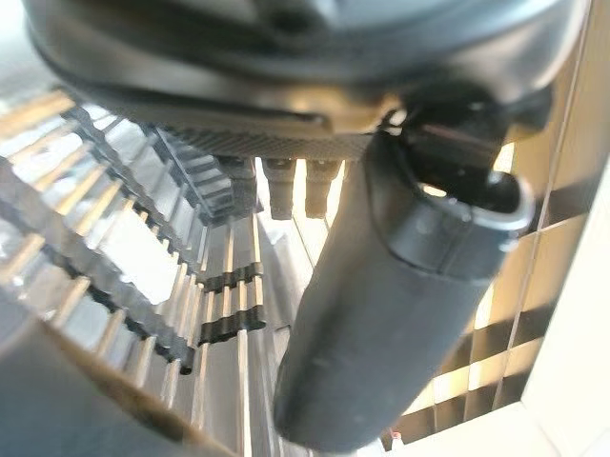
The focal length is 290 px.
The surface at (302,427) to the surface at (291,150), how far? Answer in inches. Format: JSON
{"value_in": 3.2}
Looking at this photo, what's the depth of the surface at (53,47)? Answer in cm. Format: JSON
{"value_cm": 4.7}
